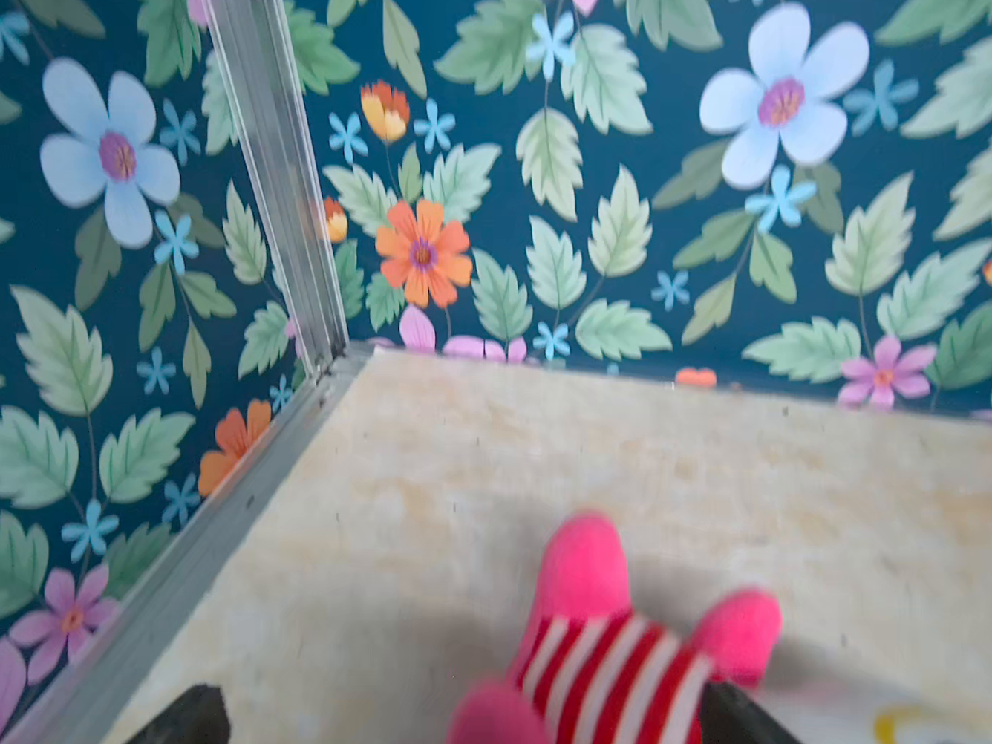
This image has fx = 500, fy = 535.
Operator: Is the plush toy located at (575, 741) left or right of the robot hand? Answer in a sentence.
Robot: The plush toy located at (575, 741) lies to the gripper's right.
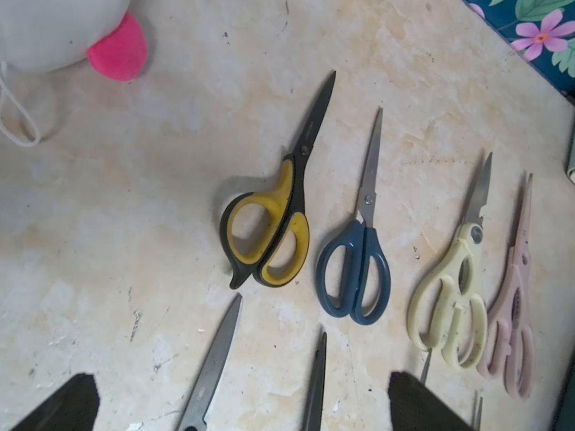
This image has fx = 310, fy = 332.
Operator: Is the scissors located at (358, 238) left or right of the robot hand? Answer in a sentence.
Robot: The scissors located at (358, 238) lies to the gripper's right.
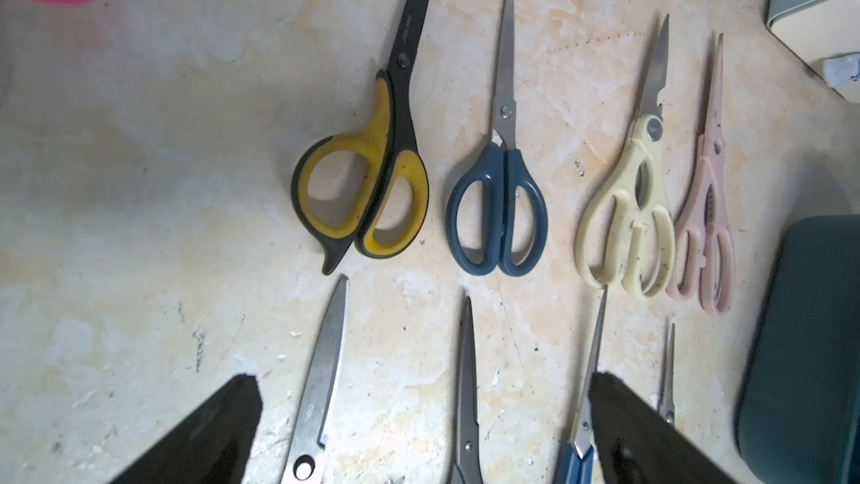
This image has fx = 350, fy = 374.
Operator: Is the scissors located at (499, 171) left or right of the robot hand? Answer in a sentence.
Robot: The scissors located at (499, 171) lies to the gripper's right.
